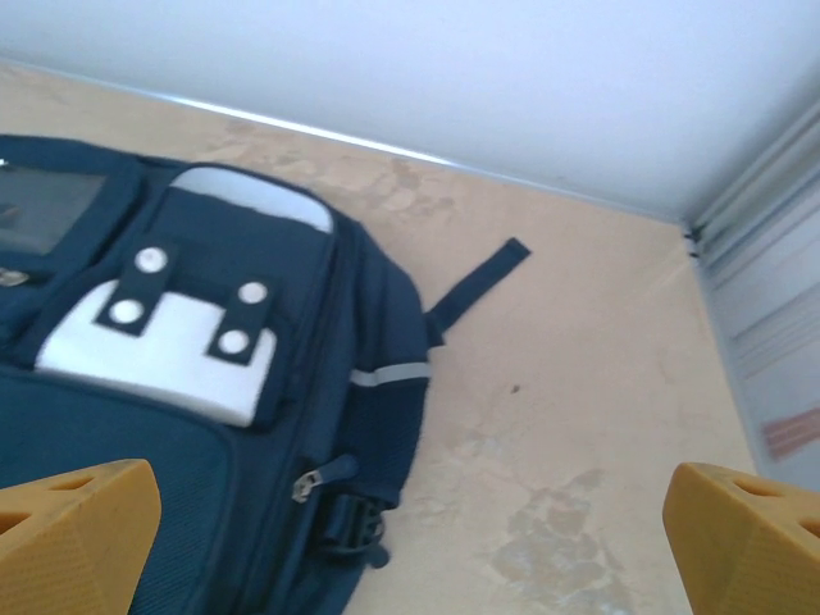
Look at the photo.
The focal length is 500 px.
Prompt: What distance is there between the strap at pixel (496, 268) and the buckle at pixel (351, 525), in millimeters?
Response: About 289 mm.

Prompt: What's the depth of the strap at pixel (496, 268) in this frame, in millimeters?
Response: About 486 mm.

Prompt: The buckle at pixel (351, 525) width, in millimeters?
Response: About 35 mm.

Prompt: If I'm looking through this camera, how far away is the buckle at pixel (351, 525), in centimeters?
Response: About 27.0 cm.

